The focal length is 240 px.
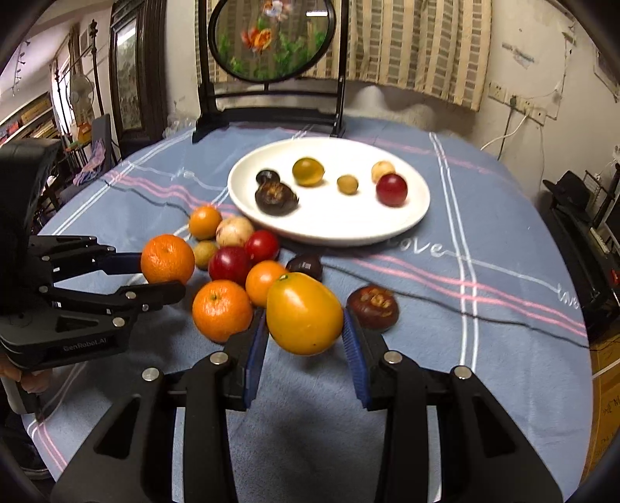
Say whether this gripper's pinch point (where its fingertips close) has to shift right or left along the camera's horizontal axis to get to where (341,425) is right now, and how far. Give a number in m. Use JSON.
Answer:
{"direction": "right", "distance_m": 0.022}

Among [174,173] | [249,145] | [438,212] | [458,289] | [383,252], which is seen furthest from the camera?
[249,145]

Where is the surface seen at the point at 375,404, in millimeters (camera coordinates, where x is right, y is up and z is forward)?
(22, -48, 62)

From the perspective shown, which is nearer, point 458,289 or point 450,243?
point 458,289

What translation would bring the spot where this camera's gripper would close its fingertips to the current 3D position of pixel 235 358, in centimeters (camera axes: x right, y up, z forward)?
(-2.7, -0.1, -5.3)

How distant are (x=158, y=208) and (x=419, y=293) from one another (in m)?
0.34

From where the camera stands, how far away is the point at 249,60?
0.40 metres

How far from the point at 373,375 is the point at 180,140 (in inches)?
25.01

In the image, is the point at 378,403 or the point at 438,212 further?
the point at 438,212

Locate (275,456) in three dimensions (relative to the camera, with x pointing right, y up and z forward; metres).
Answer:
(-0.020, -0.127, 0.107)

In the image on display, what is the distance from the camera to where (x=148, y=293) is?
0.420ft

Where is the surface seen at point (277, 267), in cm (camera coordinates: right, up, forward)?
(-2.3, -1.1, 18.1)

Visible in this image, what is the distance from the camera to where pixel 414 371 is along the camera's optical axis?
0.07m

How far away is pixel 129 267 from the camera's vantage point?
0.15m

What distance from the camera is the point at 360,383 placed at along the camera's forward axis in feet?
0.23

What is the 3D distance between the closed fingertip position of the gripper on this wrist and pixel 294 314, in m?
0.03

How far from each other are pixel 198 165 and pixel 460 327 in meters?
0.45

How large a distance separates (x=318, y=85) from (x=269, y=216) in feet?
3.23

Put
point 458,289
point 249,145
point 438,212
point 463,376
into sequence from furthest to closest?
point 249,145 > point 438,212 > point 458,289 > point 463,376

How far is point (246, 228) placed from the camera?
225mm

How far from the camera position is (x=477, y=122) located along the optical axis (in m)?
0.75

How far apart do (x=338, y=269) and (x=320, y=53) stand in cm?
44.4

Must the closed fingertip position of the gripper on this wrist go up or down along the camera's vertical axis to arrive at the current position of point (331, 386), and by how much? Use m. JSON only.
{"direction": "down", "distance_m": 0.055}

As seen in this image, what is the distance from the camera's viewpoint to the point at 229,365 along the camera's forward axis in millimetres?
71

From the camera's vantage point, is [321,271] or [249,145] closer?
[321,271]

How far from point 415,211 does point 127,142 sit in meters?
2.02

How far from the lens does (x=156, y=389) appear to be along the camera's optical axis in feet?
0.17
